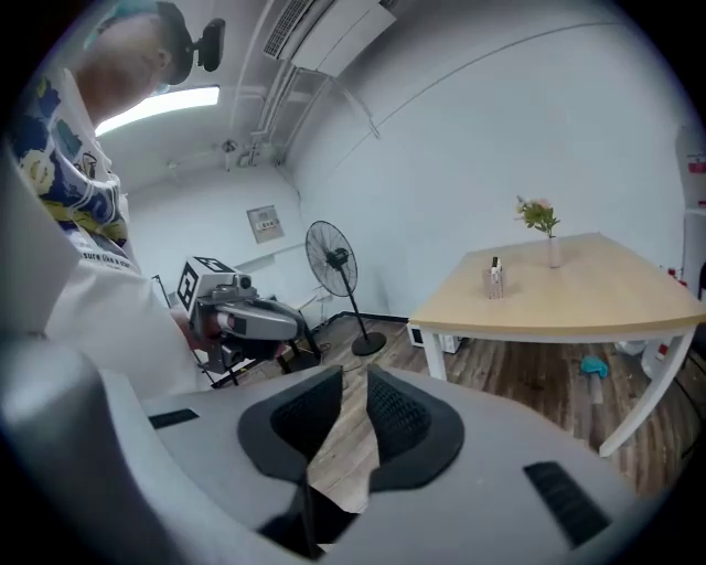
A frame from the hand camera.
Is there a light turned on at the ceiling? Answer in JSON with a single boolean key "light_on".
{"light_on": true}
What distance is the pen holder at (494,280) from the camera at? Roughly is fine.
0.4 meters
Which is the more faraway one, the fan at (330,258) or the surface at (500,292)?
the fan at (330,258)
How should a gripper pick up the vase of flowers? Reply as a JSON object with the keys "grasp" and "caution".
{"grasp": "close gently around the body of the vase, below the flowers", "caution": "keep it upright and avoid crushing the stems or petals"}
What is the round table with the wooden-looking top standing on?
A wood-look floor, but the table isn't round; it has straight edges and corners.
